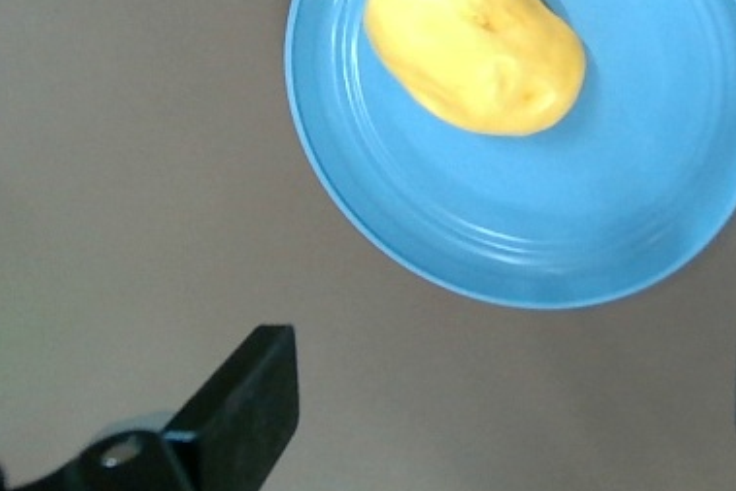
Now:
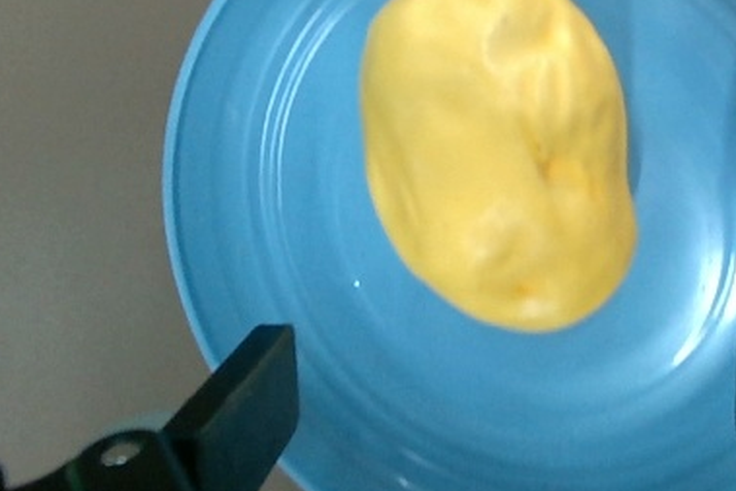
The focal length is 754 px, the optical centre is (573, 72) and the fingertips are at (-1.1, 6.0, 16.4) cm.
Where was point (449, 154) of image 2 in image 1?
[440, 53]
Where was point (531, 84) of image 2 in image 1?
out of view
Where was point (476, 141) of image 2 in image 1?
[446, 37]
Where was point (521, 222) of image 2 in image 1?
[497, 60]
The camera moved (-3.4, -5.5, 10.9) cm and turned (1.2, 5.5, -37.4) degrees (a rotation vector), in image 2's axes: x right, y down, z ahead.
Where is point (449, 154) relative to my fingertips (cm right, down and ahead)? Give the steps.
In image 1: (440, 53)
Lens distortion: small
Without the rotation = (440, 53) rotated by (-1.2, -5.5, 37.4) degrees = (404, -34)
Disparity in y = -34 - 154 = -188 px
Pixels from centre = -34 - 72 = -106 px
Depth = (focal length * move down - pixels from centre * move ahead) / disparity = (754 * (-5.5) - (-106) * 10.9) / (-188) = (-4147 - (-1155.4)) / (-188) = -2991.6 / (-188) = 15.9 cm
Right of the camera = (x - centre x) * depth / focal length = (449 - 573) * 15.9 / 754 = -2.6 cm
Down from the camera = (y - centre y) * depth / focal length = (154 - 72) * 15.9 / 754 = 1.7 cm
From the fingertips = (right, down, depth) - fingertips = (-2.6, 1.7, 15.9) - (-1.1, 6.0, 16.4) = (-1.5, -4.3, -0.5) cm
Is that point where the fingertips would close? no
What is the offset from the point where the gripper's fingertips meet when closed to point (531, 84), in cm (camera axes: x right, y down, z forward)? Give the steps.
In image 1: out of view, so can't triangulate
Depth by eye ~ 15.7 cm
Right of the camera = (x - centre x) * depth / focal length = (531 - 573) * 15.7 / 754 = -0.9 cm
Down from the camera = (y - centre y) * depth / focal length = (84 - 72) * 15.7 / 754 = 0.2 cm
From the fingertips = (right, down, depth) - fingertips = (-0.9, 0.2, 15.7) - (-1.1, 6.0, 16.4) = (0.2, -5.8, -0.7) cm
Is that point where the fingertips would close? no
